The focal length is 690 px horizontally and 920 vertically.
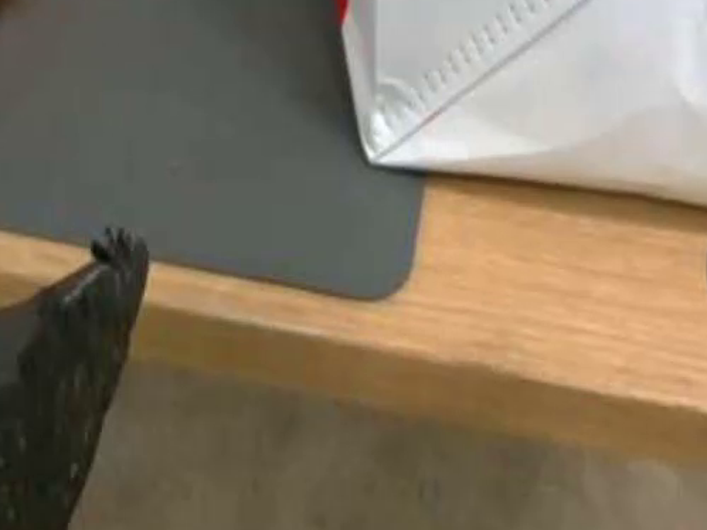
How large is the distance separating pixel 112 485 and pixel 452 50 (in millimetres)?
843

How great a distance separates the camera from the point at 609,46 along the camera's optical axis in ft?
0.705

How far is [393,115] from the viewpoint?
0.247 metres

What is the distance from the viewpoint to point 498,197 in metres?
0.251

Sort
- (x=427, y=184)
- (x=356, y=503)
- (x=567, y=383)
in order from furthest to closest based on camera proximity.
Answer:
(x=356, y=503)
(x=427, y=184)
(x=567, y=383)

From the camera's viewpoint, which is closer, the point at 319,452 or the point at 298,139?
the point at 298,139

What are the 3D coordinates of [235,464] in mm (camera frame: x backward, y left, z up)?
(-959, 162, -207)

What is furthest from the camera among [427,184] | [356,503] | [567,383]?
[356,503]

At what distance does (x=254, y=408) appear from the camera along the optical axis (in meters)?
1.024

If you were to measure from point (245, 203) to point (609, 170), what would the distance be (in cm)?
12.9

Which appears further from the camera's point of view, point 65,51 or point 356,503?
point 356,503

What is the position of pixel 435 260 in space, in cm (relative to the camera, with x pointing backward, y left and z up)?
(-23.4, -2.8, 0.1)

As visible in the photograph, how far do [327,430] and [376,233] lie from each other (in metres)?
0.777

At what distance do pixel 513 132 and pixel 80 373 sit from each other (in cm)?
16.9

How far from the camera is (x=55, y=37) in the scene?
0.313 meters

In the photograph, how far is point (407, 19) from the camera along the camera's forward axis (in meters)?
0.229

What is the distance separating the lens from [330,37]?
310mm

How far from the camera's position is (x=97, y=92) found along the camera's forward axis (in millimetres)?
289

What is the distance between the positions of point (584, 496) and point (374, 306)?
81.3cm

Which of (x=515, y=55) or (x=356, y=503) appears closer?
(x=515, y=55)

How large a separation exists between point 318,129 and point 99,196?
8.4 centimetres

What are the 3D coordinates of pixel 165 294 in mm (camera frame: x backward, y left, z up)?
(-229, 62, -7)

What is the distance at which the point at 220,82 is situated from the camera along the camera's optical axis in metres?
0.292
